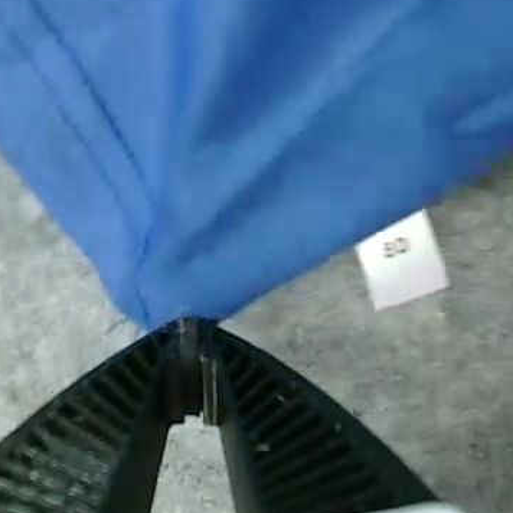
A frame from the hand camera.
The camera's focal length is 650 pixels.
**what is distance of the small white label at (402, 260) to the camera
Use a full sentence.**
In this image, the depth of the small white label at (402, 260) is roughly 5.7 inches.

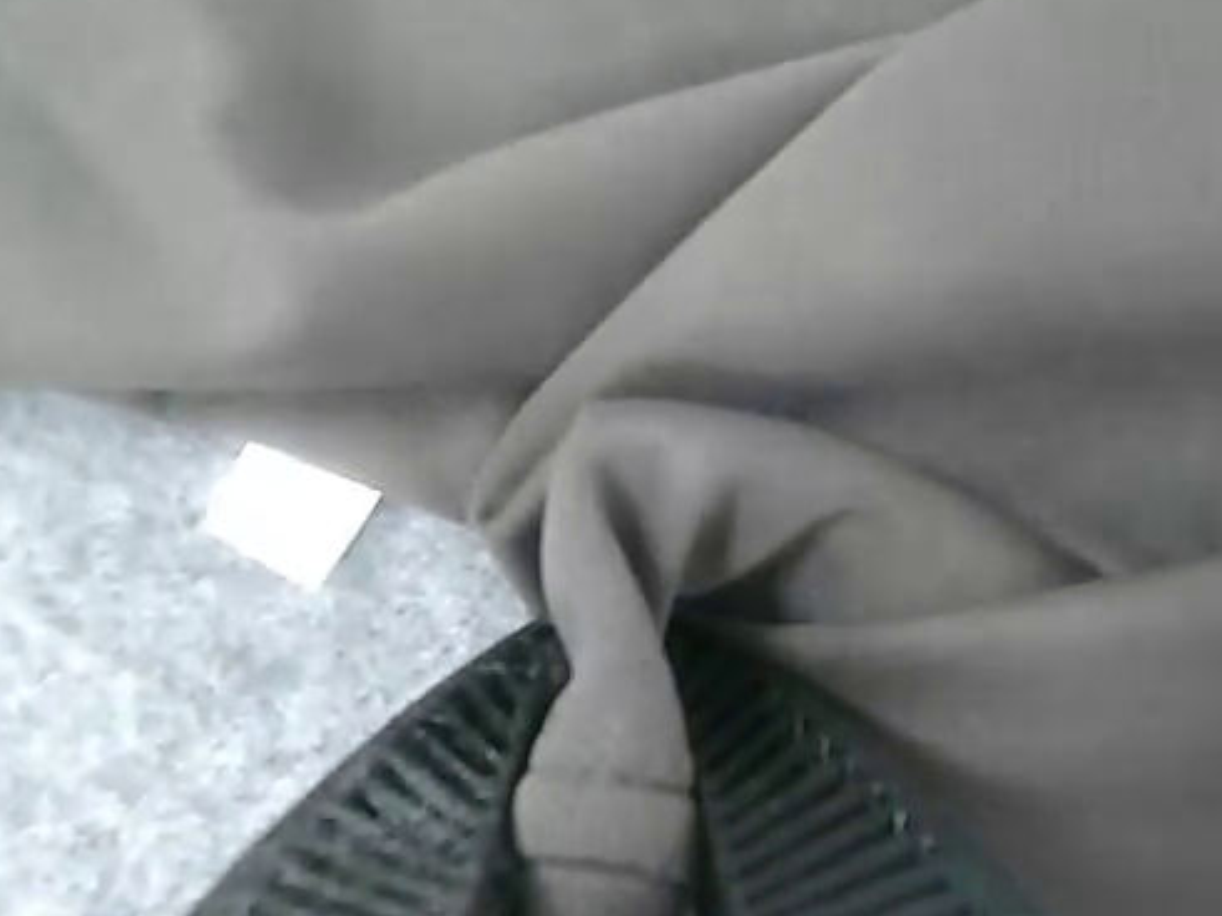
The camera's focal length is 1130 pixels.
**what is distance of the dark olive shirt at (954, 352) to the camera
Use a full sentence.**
In this image, the depth of the dark olive shirt at (954, 352) is roughly 4.7 inches.

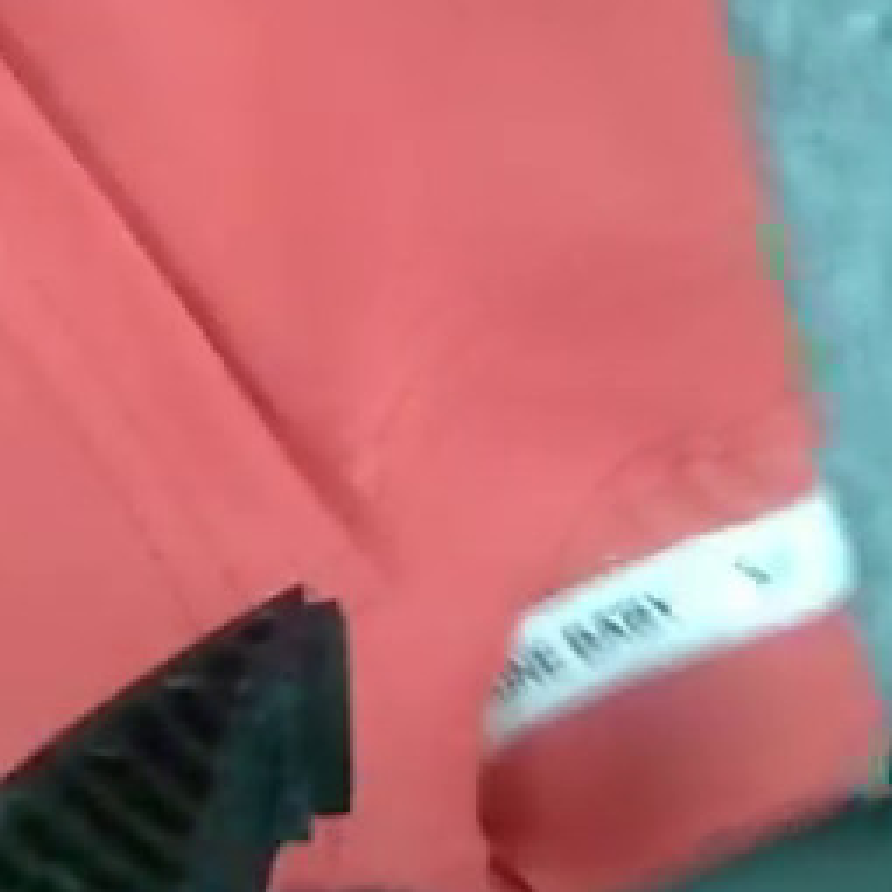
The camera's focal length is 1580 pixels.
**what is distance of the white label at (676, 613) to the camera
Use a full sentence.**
In this image, the depth of the white label at (676, 613) is roughly 7.1 inches.

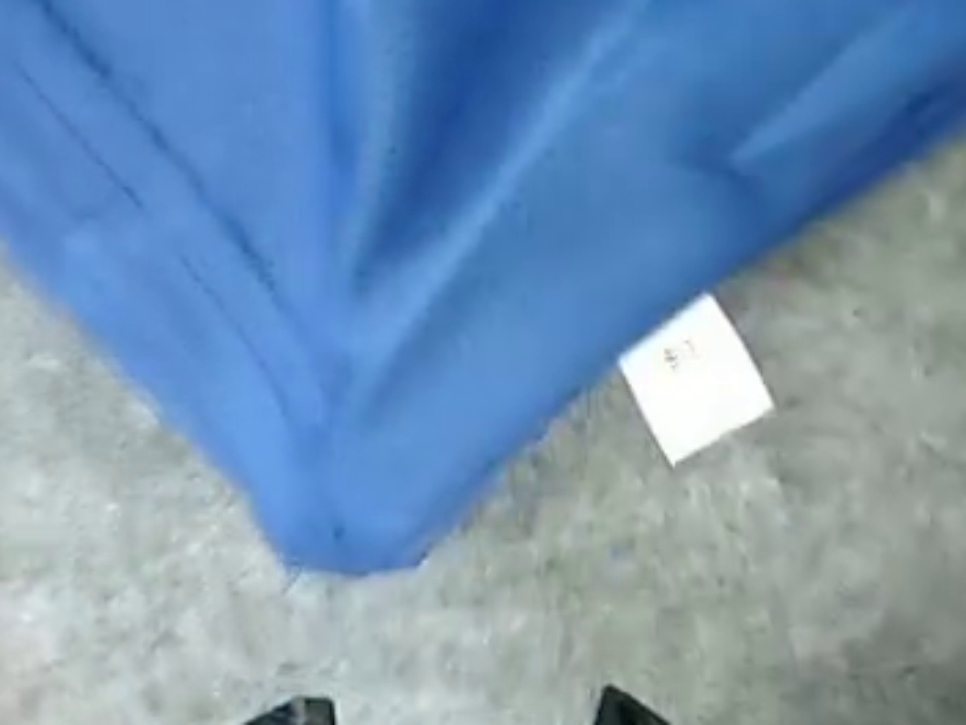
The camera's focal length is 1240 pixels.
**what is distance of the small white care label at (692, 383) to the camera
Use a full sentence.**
In this image, the depth of the small white care label at (692, 383) is roughly 7.1 inches.

